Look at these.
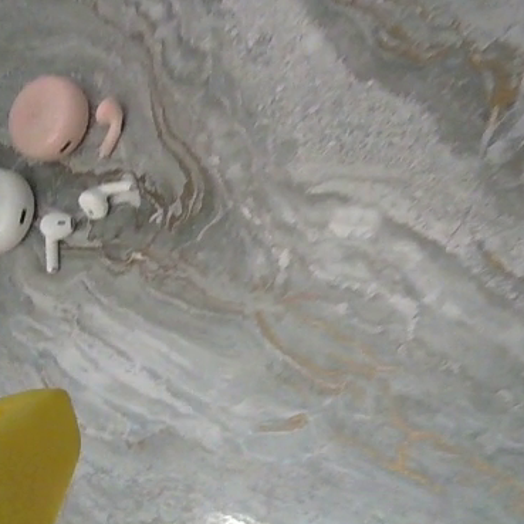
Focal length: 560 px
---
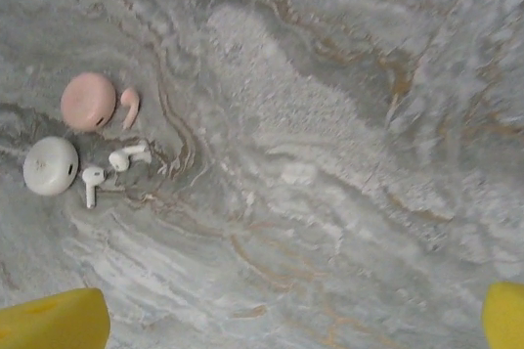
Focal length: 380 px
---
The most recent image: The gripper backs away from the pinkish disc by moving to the right.
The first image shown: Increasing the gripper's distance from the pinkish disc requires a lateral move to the right.
